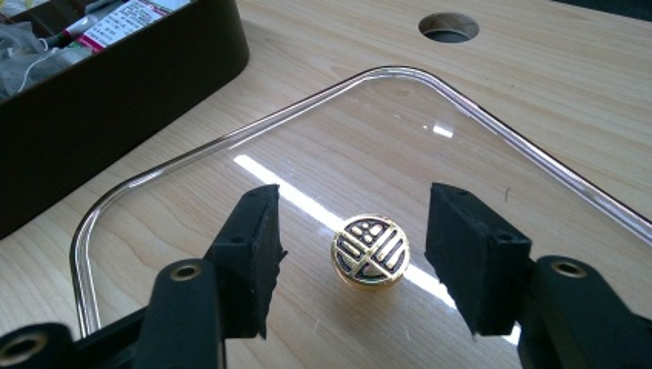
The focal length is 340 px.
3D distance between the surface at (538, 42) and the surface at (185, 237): 297 millimetres
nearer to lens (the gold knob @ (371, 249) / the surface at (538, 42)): the gold knob @ (371, 249)
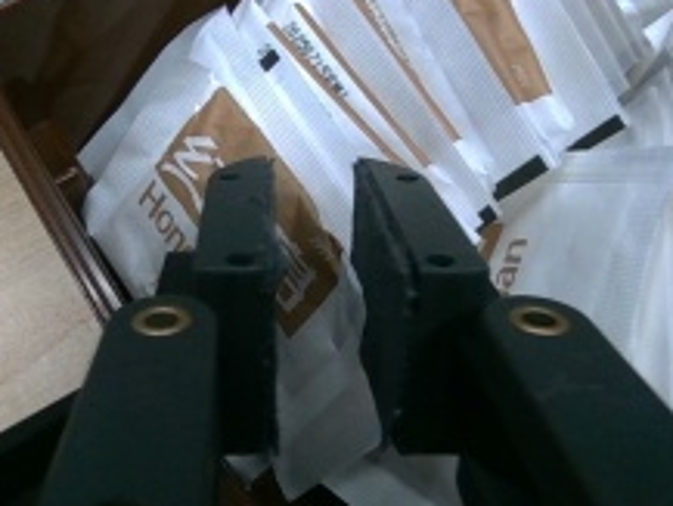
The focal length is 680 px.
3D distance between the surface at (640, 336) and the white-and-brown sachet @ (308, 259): 47 millimetres
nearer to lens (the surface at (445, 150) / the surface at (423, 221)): the surface at (423, 221)
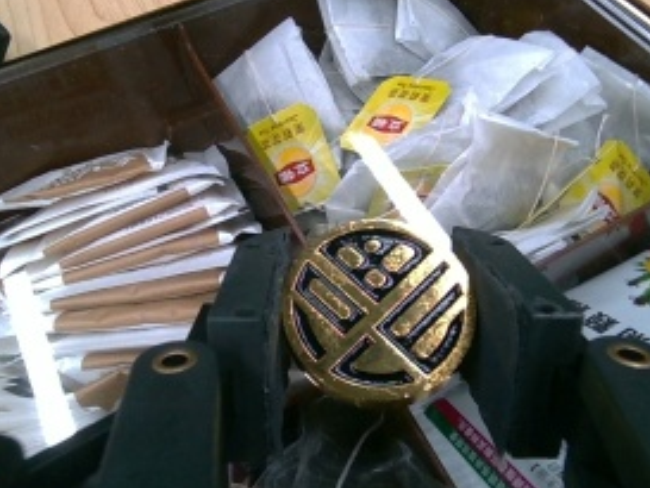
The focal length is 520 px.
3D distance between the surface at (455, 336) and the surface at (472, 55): 110 millimetres
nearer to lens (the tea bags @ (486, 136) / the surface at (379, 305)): the surface at (379, 305)
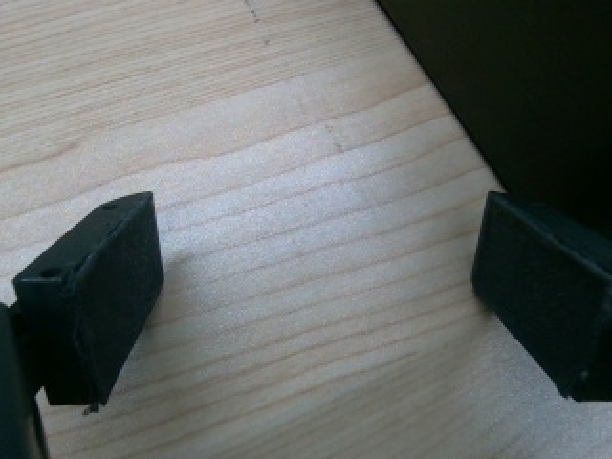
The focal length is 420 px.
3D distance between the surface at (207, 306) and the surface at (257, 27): 94 millimetres
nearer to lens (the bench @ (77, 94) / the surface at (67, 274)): the surface at (67, 274)
